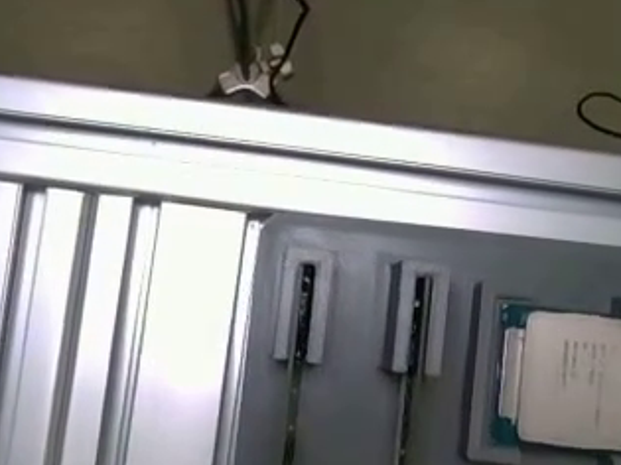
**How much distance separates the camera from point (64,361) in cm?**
approx. 26 cm

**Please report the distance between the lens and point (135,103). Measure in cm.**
approx. 27 cm

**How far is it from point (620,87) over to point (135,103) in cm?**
approx. 107 cm

